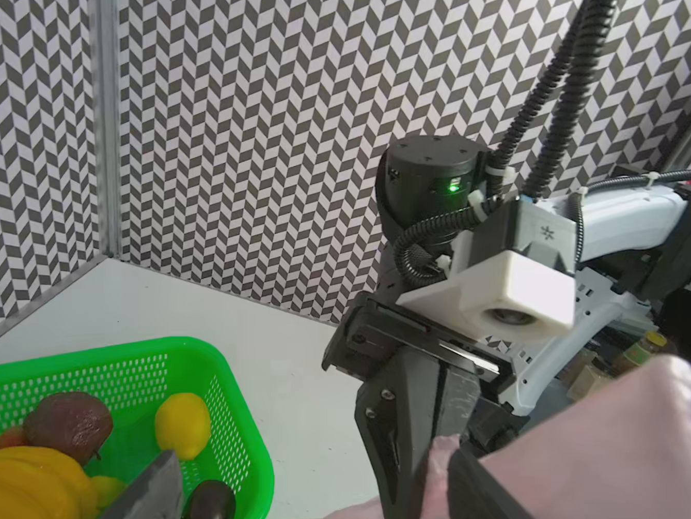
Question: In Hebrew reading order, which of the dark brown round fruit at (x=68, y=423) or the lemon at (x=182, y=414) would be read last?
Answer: the dark brown round fruit

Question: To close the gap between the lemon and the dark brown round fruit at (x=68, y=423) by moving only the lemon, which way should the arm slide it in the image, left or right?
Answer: left

